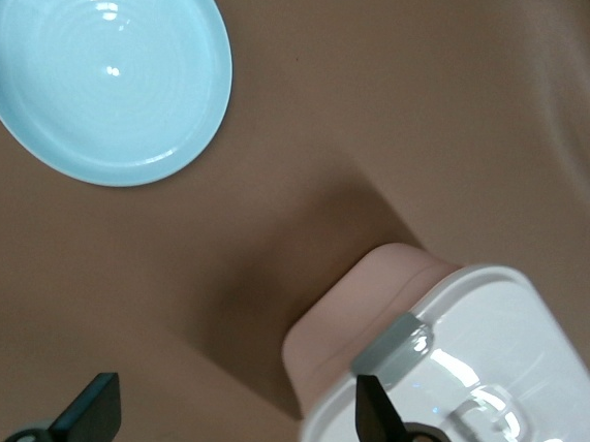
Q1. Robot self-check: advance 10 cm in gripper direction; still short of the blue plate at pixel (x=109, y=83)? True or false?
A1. true

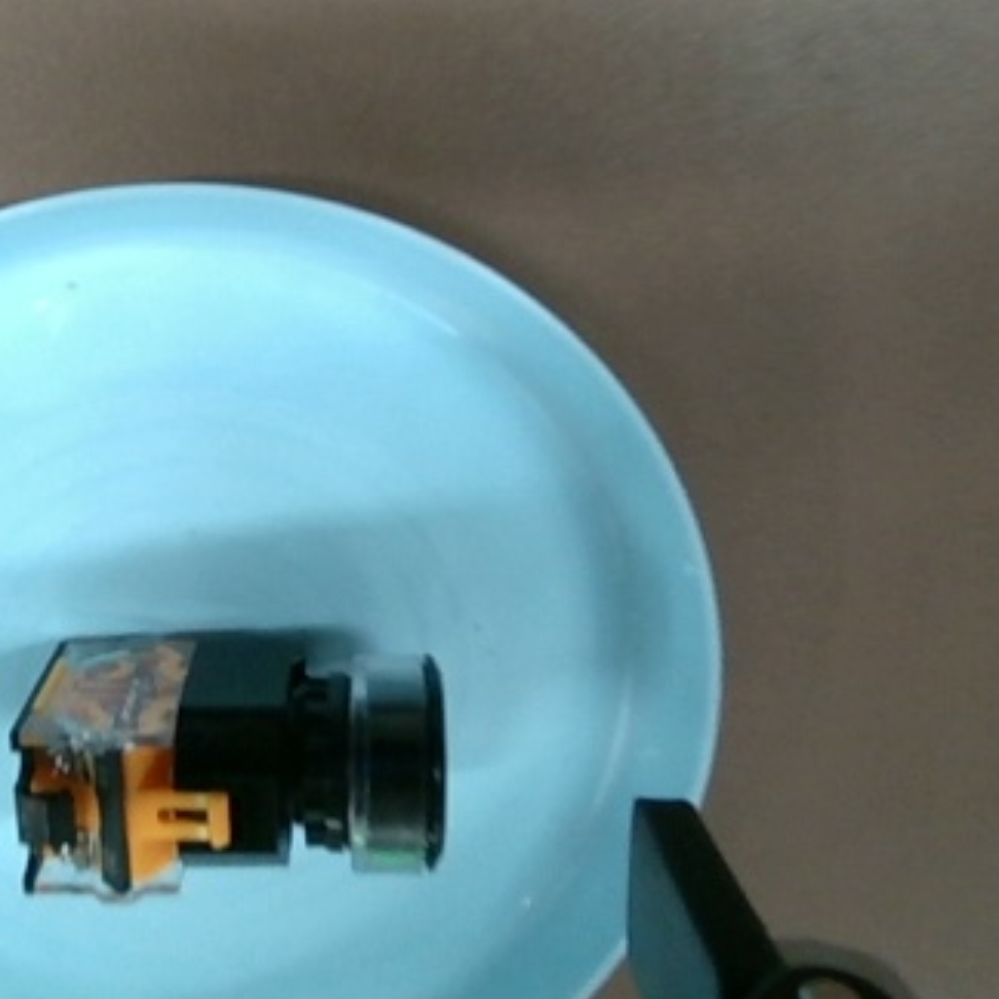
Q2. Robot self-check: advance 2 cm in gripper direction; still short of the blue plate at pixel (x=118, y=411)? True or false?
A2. true

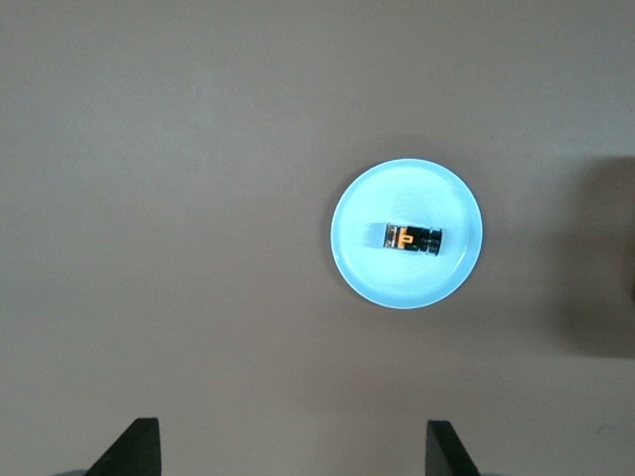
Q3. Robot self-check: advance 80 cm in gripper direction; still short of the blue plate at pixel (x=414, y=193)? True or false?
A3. false

